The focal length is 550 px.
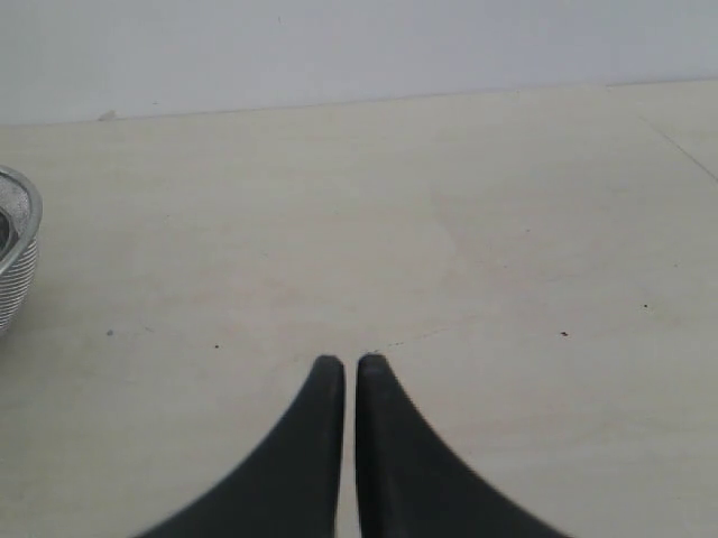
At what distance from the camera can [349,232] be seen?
0.45 meters

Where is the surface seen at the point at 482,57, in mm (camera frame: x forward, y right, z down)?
(654, 147, -222)

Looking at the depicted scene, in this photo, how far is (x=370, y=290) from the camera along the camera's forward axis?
38.7 cm

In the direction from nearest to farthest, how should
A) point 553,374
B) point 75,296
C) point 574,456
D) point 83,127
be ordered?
point 574,456 → point 553,374 → point 75,296 → point 83,127

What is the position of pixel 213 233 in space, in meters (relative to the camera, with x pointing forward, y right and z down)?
(0.452, -0.117, -0.010)

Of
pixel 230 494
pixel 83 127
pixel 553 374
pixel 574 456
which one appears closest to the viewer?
pixel 230 494

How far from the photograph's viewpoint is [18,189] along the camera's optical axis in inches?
13.83

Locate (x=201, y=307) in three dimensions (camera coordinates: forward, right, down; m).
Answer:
(0.380, -0.107, 0.042)

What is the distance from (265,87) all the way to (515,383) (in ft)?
1.54

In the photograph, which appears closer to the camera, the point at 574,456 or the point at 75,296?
the point at 574,456

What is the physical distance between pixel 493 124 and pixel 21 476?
0.51 meters

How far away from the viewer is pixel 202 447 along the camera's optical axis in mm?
291

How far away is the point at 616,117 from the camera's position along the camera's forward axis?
60.5 centimetres

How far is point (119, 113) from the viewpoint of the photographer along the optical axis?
65.3 cm

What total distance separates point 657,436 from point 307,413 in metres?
0.27

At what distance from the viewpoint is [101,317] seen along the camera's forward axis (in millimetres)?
375

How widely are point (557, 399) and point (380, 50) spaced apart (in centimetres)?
46.0

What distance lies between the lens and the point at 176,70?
62.9 centimetres

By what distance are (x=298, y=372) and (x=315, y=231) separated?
0.487 feet

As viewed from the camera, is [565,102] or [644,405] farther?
[565,102]

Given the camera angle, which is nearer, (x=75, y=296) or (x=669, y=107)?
(x=75, y=296)

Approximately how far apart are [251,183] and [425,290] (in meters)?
0.22

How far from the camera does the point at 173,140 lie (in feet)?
1.96
